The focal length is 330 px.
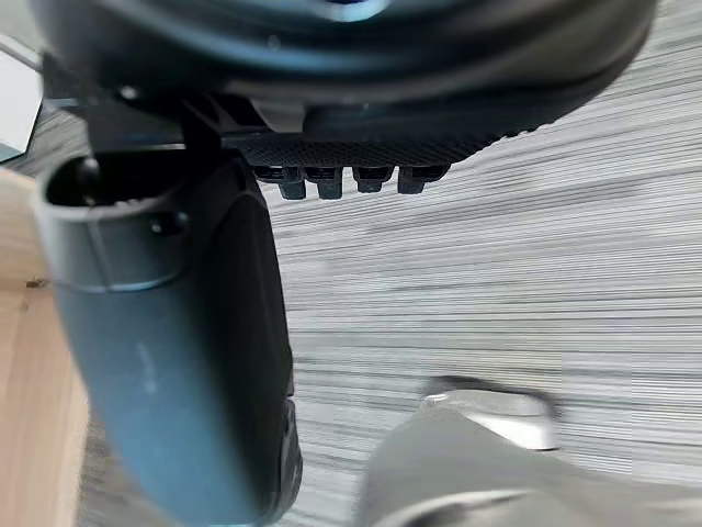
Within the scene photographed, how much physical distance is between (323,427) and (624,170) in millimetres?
656

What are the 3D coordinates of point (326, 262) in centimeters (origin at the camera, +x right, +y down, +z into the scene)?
(-6.4, -0.8, 69.5)

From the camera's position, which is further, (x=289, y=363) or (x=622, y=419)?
(x=622, y=419)

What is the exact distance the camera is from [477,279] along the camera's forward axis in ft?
1.824

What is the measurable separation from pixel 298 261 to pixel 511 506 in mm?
603

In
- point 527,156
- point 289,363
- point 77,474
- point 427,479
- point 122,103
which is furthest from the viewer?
point 77,474

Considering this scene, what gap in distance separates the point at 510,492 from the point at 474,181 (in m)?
0.513

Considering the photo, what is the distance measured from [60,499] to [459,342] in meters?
1.072

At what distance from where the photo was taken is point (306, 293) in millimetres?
700

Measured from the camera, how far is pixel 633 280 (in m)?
0.465

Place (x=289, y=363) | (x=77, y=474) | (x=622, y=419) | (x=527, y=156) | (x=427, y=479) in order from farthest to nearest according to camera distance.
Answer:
(x=77, y=474) → (x=527, y=156) → (x=622, y=419) → (x=427, y=479) → (x=289, y=363)

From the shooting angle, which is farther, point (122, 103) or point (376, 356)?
point (376, 356)

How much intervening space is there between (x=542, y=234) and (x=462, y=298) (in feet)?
0.526

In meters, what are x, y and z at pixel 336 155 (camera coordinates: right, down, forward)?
(-0.004, -0.024, 0.071)

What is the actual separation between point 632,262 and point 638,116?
23.0 cm

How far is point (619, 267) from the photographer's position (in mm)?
475

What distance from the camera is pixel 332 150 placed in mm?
68

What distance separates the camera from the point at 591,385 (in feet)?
1.509

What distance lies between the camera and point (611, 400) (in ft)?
1.466

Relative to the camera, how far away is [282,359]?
0.241 feet

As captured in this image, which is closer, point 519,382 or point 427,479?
point 427,479

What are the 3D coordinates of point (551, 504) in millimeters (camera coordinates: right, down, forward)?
(111, 136, 187)

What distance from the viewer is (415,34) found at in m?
0.042
